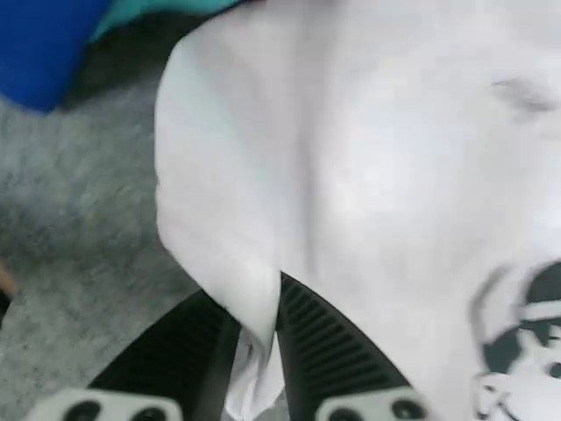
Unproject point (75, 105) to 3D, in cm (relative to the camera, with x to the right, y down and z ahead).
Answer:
(-7.9, -3.9, 14.8)

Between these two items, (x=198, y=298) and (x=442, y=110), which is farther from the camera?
(x=442, y=110)

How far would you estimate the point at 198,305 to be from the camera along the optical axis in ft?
0.354

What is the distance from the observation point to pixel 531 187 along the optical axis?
154mm

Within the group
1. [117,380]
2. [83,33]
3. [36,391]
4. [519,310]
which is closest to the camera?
[117,380]

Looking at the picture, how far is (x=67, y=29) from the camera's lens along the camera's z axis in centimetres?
10.1

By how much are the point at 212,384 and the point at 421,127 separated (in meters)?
0.111

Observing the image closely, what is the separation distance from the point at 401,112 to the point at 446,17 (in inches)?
1.35

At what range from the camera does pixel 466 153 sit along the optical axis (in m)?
0.149

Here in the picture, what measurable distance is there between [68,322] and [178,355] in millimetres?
126

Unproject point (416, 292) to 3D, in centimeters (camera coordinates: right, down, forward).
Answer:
(5.4, 3.4, 16.7)

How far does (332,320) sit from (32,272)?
143 millimetres

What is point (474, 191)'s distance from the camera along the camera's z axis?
6.08 inches

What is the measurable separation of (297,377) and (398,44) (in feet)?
0.361

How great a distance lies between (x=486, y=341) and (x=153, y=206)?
0.515ft

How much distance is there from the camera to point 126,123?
0.151 m

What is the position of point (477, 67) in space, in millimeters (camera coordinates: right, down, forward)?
(65, -50, 137)

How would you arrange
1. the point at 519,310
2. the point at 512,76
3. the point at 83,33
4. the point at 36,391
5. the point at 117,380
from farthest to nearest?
the point at 36,391 → the point at 519,310 → the point at 512,76 → the point at 83,33 → the point at 117,380

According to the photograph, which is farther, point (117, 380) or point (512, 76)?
point (512, 76)

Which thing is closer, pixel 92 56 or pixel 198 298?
pixel 198 298

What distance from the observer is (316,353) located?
9.5 centimetres

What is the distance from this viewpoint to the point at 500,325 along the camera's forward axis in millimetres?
175

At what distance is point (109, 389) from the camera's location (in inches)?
3.01
